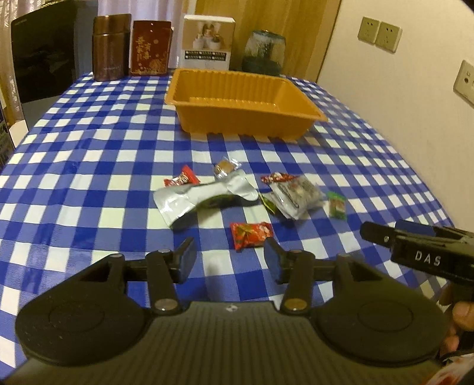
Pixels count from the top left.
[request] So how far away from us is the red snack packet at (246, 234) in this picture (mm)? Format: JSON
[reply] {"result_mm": 218}
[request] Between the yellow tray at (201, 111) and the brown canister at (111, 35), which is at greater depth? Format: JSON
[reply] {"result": "brown canister"}
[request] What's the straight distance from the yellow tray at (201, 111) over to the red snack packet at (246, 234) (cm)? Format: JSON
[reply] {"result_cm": 20}
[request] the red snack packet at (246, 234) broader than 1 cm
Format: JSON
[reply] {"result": true}
